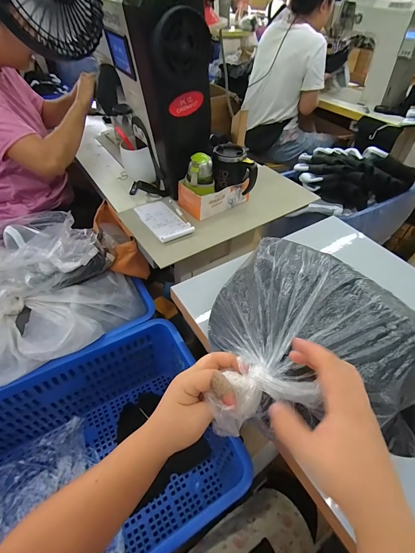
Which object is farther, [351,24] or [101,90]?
[351,24]

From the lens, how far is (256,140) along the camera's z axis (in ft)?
5.187

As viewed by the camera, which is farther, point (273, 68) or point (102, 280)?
point (273, 68)

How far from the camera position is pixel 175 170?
73.3cm

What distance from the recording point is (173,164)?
0.719 metres

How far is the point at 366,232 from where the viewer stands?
121.5cm

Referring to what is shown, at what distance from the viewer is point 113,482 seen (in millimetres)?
294

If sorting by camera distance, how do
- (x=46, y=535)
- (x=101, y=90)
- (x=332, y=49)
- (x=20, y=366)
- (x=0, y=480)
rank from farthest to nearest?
1. (x=332, y=49)
2. (x=101, y=90)
3. (x=0, y=480)
4. (x=20, y=366)
5. (x=46, y=535)

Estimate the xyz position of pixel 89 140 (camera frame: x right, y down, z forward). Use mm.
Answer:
(-481, -555, 1124)

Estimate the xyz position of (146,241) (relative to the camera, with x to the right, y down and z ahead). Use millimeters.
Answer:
(-149, -86, 671)

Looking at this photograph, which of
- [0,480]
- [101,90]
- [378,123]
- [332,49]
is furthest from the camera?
[332,49]

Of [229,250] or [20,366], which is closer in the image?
[20,366]

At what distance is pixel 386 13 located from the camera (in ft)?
4.237

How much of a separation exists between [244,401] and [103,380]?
58.0cm

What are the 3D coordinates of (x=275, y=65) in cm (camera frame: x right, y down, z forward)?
(34.4, -106.3, 138.9)

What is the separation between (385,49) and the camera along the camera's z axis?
135.9cm

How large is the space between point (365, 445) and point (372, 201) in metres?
1.377

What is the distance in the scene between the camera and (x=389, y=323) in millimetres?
331

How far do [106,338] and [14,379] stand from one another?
0.636ft

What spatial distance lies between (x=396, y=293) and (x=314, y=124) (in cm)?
158.5

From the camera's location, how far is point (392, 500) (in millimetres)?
215

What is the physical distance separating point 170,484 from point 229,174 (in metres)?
0.818

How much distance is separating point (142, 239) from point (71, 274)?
7.29 inches
